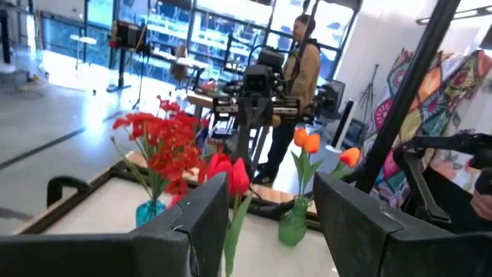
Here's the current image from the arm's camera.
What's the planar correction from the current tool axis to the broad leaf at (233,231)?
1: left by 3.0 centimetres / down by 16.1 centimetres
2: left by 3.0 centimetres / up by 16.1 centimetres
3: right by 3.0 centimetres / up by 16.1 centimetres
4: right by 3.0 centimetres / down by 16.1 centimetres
1
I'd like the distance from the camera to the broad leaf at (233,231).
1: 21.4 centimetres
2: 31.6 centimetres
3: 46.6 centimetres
2
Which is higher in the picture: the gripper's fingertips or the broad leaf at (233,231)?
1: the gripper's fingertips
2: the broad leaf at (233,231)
1
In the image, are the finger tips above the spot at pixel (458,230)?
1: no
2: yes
2
